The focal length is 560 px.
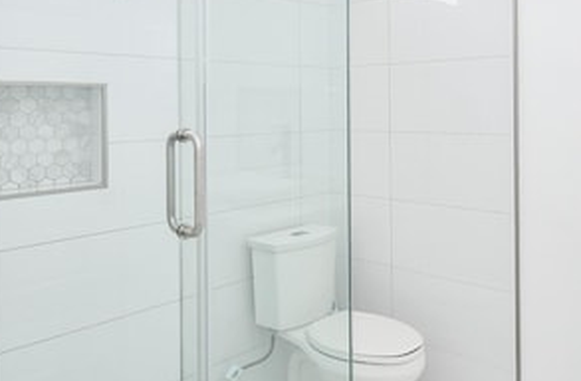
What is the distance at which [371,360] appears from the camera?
195 cm

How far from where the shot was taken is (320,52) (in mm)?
1570

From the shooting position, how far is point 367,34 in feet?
7.73

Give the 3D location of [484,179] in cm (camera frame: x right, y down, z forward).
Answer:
(73, -4, 200)

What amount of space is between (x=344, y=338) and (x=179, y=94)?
36.0 inches

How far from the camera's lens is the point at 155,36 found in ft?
6.10

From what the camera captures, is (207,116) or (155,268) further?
(155,268)

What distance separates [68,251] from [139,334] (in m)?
0.38

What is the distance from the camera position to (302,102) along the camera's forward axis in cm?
159

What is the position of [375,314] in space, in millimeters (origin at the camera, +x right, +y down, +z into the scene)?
(380, 513, 2441)

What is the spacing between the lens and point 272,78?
1.58m

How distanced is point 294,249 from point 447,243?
76cm

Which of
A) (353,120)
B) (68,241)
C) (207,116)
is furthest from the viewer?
(353,120)

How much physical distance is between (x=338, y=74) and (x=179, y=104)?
0.55 metres

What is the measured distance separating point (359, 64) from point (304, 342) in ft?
4.05

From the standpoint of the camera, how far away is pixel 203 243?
5.29 ft

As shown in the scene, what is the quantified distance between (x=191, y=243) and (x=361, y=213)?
101 centimetres

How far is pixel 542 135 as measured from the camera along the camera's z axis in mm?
1798

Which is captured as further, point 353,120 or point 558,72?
point 353,120

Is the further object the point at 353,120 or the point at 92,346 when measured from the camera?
the point at 353,120

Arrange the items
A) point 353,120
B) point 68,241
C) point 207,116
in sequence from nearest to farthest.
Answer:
1. point 207,116
2. point 68,241
3. point 353,120

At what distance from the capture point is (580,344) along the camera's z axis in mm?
1798

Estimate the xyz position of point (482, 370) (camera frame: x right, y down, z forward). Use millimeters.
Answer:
(735, 671, 2114)
